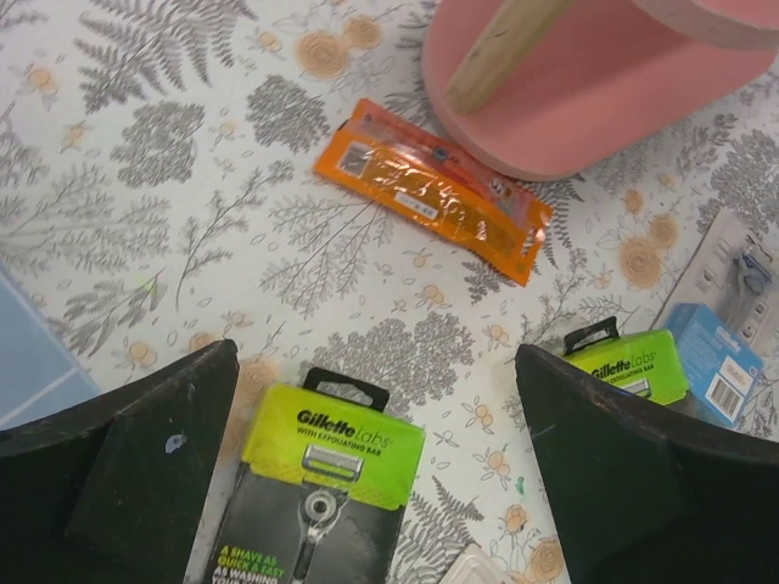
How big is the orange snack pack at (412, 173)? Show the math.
Physical span ≈ 18.3 cm
Edges: (336, 131), (541, 244)
Apparent span = √((541 − 336)² + (244 − 131)²) = 234 px
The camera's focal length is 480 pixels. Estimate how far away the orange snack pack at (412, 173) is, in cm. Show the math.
Depth = focal length × physical span ÷ apparent span = 480 × 18.3 ÷ 234 = 37.5 cm
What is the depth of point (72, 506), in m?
0.071
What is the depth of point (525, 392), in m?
0.143
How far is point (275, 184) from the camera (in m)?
0.339
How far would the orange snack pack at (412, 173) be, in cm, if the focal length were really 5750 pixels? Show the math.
Depth = focal length × physical span ÷ apparent span = 5750 × 18.3 ÷ 234 = 449.7 cm
